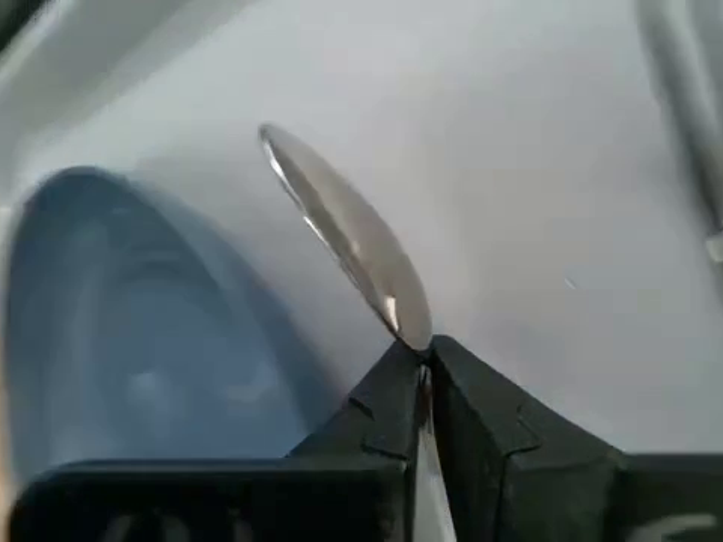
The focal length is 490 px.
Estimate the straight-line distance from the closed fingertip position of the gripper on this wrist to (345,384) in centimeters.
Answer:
5.0

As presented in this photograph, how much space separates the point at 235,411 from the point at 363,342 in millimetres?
71

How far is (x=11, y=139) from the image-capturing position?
0.28 metres

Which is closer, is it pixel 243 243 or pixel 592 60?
pixel 592 60

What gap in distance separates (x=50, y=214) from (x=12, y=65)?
0.07 m

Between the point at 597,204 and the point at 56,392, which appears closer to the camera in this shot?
the point at 597,204

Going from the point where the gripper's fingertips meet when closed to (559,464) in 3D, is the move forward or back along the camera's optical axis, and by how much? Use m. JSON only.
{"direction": "back", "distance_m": 0.053}

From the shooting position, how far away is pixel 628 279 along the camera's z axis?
0.318ft

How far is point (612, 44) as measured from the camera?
0.308ft

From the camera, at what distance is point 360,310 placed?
145 mm

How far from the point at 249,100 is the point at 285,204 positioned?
39 millimetres

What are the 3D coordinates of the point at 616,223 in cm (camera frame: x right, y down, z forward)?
(5.2, -1.0, 9.7)

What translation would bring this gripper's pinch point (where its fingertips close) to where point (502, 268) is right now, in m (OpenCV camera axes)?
(0.018, -0.019, 0.005)

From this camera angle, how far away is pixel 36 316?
0.788ft

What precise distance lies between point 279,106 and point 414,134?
0.176ft

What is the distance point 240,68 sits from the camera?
16.6cm

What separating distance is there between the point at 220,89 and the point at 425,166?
0.09m

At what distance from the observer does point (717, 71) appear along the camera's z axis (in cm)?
8.3

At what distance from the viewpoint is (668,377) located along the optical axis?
0.308 ft

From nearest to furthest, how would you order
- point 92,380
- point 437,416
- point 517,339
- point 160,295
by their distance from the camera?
point 437,416
point 517,339
point 160,295
point 92,380

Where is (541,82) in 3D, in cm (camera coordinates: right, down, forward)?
(3.9, -4.1, 10.3)

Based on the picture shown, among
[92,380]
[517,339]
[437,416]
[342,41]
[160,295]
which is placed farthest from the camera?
[92,380]

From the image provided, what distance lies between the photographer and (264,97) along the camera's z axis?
0.16 m

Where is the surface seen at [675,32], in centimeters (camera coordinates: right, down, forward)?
(5.8, -4.4, 8.7)

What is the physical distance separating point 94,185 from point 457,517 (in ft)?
0.62

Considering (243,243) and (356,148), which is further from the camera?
(243,243)

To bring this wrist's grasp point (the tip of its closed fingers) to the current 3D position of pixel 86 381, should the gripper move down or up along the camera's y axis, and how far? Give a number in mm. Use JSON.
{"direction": "down", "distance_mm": 35}
